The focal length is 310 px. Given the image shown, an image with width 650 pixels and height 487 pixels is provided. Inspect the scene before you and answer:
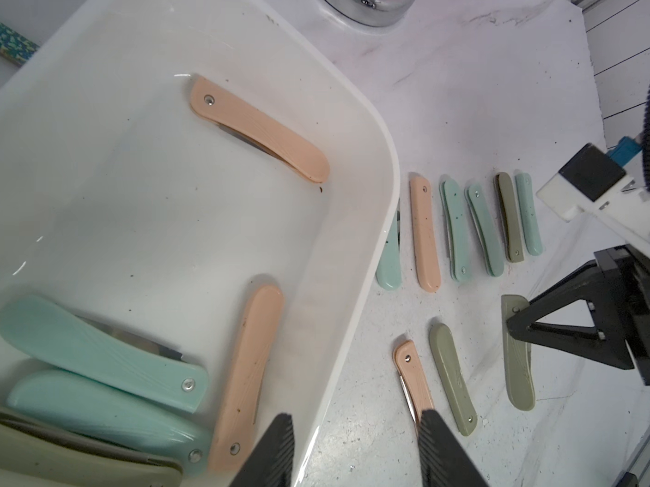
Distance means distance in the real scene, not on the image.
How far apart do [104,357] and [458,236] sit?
28.7 centimetres

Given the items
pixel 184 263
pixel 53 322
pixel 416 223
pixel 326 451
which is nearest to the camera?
pixel 53 322

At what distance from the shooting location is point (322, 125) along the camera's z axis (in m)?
0.21

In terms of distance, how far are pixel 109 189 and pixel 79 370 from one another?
0.284 ft

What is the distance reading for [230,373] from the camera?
18.1 cm

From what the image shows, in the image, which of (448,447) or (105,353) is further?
(105,353)

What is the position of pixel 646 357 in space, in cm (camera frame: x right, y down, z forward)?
(20.5, 6.8, 18.5)

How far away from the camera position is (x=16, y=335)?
5.83 inches

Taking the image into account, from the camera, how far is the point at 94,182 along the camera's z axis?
0.564 ft

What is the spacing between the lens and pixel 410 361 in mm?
255

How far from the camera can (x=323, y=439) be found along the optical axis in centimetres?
22.1

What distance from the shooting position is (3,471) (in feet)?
0.45

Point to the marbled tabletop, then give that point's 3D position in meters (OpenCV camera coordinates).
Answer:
(485, 90), at (0.198, -0.175, 0.373)

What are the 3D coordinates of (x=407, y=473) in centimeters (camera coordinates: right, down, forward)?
(6.9, 17.9, 25.2)

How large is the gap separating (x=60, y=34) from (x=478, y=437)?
0.40 metres

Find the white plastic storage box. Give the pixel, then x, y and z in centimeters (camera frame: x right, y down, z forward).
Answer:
[366, 258], at (2.5, 0.9, 18.4)

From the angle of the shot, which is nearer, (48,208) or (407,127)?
(48,208)

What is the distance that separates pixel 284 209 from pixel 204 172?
0.06 m

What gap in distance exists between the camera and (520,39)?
0.43 meters
